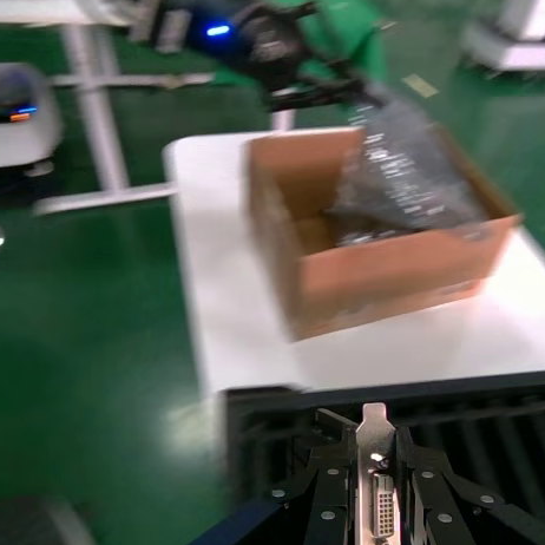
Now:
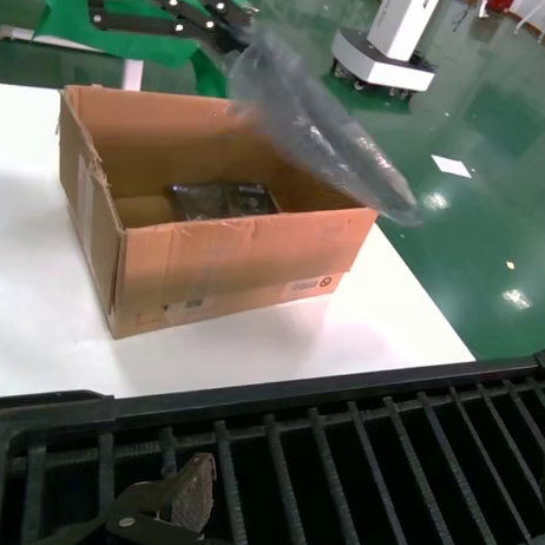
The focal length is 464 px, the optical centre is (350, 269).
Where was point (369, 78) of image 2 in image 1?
[502, 66]
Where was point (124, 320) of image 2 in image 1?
[302, 325]
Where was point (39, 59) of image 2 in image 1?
[209, 98]
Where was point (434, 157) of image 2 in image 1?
out of view
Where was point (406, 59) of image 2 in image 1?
[542, 37]
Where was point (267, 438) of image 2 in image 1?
[421, 427]
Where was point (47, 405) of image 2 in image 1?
[265, 394]
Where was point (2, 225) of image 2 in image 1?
[210, 253]
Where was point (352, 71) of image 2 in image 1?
[486, 58]
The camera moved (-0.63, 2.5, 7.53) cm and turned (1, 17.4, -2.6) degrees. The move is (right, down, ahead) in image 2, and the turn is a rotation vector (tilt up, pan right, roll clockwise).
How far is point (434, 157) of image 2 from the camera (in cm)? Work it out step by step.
Same point in image 1: out of view, so can't triangulate
Estimated depth ≈ 303.7 cm
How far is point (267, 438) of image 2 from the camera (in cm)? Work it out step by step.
Same point in image 1: (421, 427)
Lens distortion: small
With the camera's turn undone = (421, 427) rotated by (-1, -17.4, 2.6) degrees = (271, 436)
Shift in x = 271 - 267 = 4 px, too small to triangulate
Estimated depth ≈ 36.5 cm
